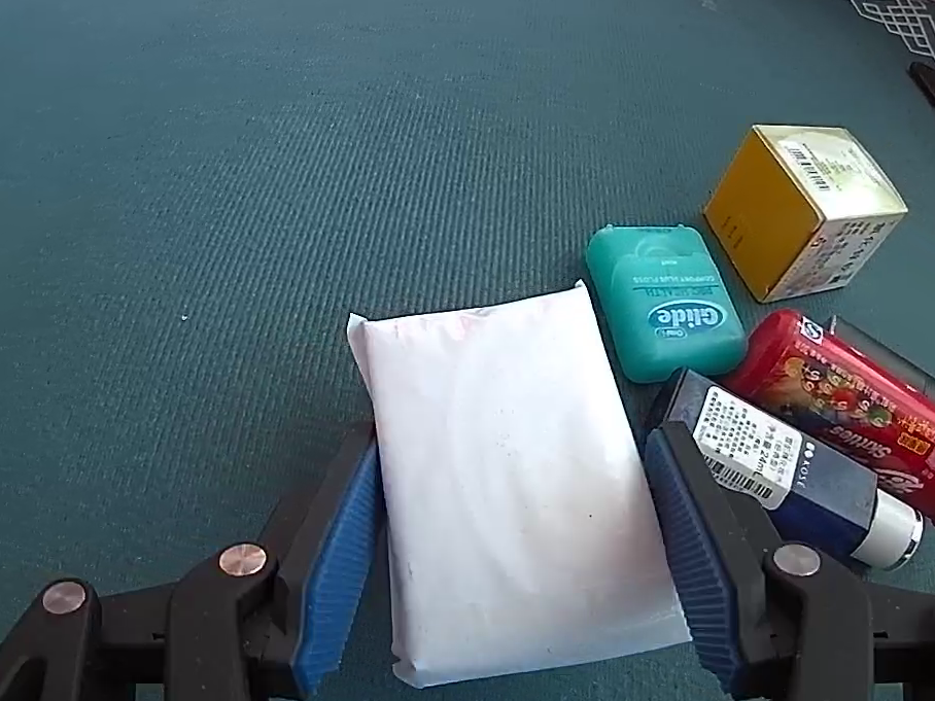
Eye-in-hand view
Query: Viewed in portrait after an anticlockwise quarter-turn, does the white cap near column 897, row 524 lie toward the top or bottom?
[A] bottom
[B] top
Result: [B]
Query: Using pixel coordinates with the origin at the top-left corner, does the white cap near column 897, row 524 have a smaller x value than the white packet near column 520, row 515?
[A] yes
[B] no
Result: [B]
